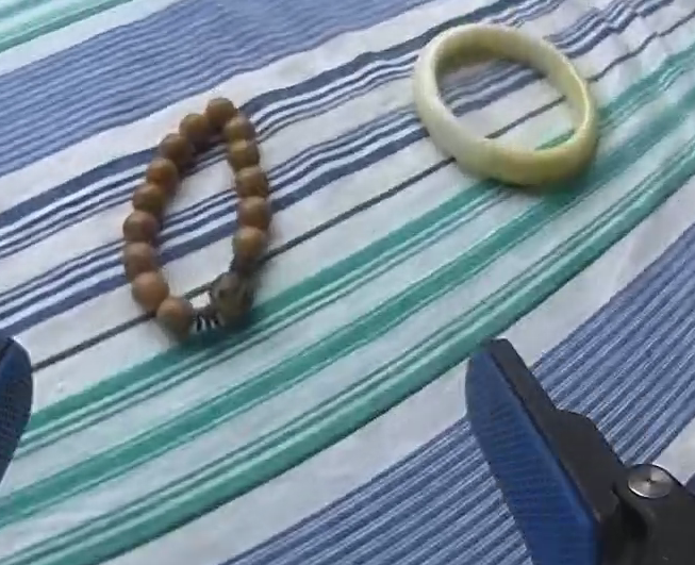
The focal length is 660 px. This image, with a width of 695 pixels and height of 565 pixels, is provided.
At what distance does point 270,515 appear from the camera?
0.568 ft

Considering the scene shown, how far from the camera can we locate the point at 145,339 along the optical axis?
0.190 meters

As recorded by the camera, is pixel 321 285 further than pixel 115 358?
Yes

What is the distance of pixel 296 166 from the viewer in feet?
0.739

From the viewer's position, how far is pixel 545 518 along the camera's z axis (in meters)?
0.085

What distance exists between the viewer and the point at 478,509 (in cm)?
18.1

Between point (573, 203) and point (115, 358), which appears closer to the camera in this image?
point (115, 358)

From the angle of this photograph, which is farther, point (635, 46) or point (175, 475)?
point (635, 46)

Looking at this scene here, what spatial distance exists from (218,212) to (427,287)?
73 millimetres

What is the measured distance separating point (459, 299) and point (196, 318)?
0.272ft

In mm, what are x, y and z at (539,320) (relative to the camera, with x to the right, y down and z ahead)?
(63, 14, 212)

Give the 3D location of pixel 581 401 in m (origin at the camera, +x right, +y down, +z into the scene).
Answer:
(0.075, 0.040, 0.200)

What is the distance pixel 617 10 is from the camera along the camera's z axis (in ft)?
0.957

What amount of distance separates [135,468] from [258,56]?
162mm

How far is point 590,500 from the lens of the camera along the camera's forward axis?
0.077m

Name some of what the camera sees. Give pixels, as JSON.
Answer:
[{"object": "pale green bangle", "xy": [506, 107]}, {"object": "brown wooden-bead bracelet", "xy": [200, 235]}]

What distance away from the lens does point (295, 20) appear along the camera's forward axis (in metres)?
0.259

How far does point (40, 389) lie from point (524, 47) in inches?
8.89
